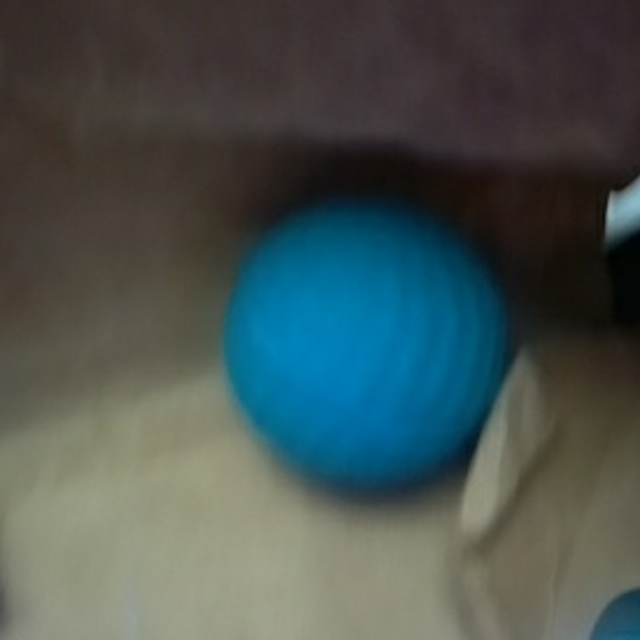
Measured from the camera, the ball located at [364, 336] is 93 millimetres away.
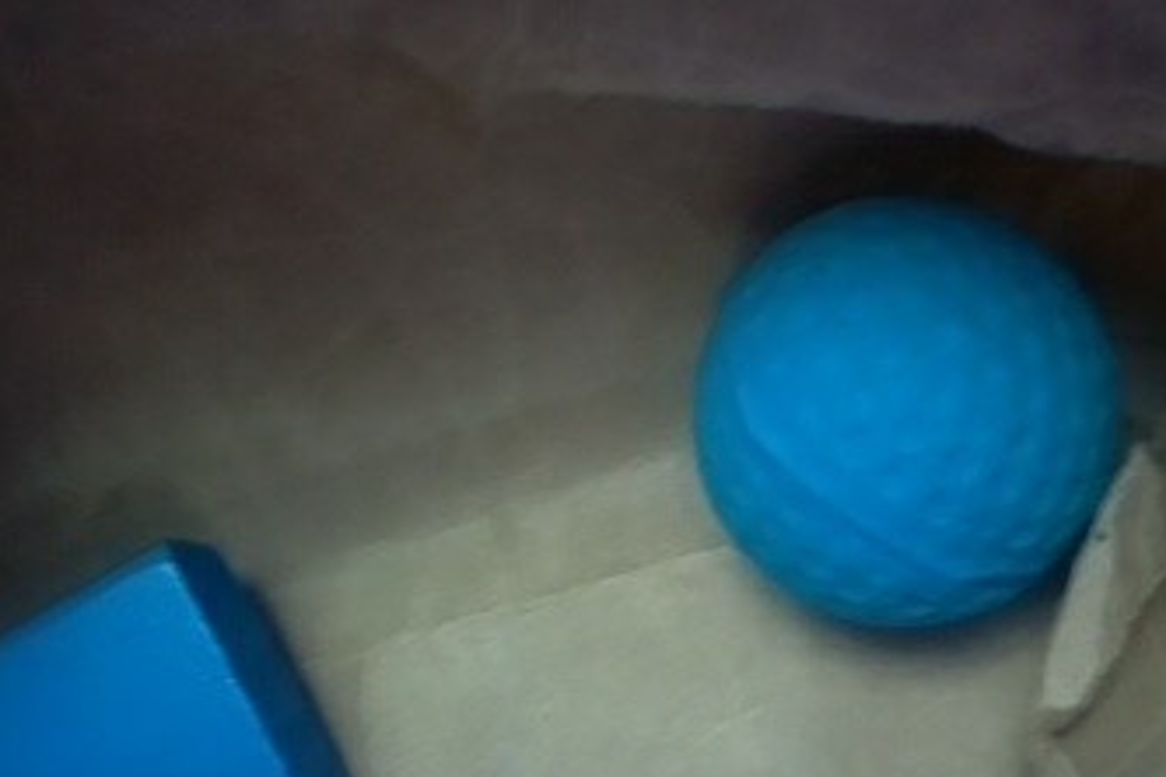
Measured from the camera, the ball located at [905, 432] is 93 millimetres away.
